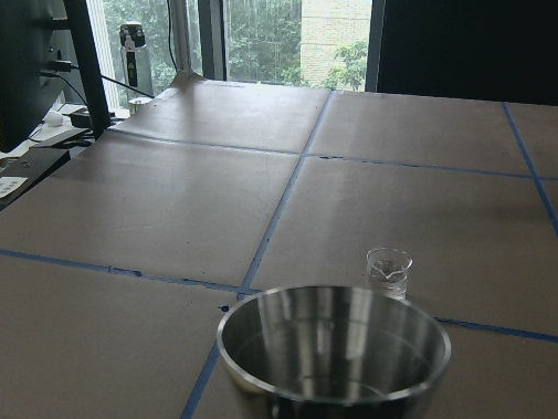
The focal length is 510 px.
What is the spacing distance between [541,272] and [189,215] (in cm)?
48.3

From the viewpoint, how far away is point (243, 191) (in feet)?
2.704

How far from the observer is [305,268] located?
2.134ft

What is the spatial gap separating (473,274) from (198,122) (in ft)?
2.187

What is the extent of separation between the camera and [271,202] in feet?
2.601

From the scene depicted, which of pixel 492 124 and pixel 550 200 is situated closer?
pixel 550 200

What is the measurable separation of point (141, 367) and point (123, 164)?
48.7 cm

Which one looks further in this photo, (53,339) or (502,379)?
(53,339)

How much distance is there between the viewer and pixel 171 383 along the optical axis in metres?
0.489

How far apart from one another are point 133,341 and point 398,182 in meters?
0.507

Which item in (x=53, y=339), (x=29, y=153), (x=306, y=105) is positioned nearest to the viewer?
(x=53, y=339)

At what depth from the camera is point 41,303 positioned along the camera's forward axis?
23.16 inches

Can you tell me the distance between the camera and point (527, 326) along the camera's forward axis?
55.7 cm

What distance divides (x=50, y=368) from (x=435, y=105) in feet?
3.230

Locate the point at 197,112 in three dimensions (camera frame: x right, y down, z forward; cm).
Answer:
(-18.1, -21.5, 114.5)

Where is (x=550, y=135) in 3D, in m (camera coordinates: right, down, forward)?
(0.546, -0.149, 1.033)

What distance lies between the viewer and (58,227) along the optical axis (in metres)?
0.728

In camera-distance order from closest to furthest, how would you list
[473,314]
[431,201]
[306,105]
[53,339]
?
[53,339] → [473,314] → [431,201] → [306,105]

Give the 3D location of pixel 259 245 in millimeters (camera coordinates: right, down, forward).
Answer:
(-27, 49, 691)

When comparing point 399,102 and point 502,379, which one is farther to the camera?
point 399,102

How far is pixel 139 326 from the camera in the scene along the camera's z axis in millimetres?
557

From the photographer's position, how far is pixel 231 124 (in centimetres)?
107.9

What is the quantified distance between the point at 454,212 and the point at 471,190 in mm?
86
